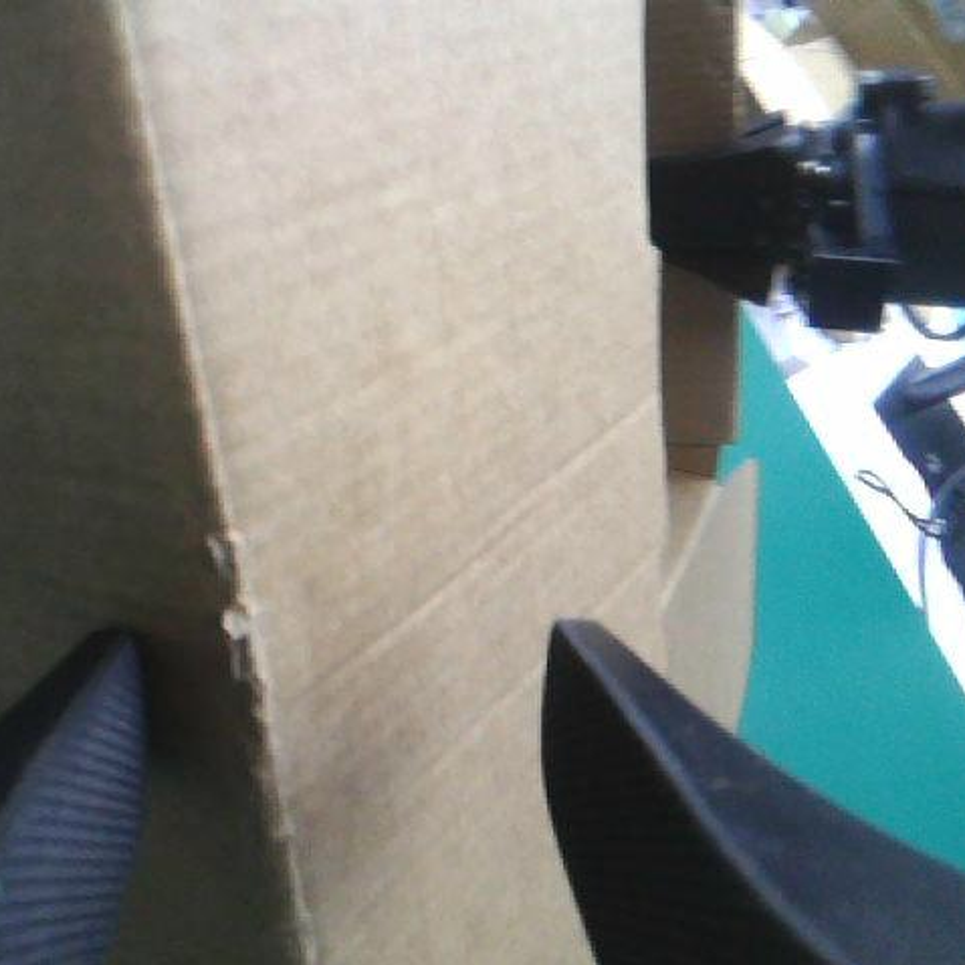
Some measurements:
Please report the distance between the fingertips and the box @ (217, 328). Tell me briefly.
Around 48 mm to the box @ (217, 328).
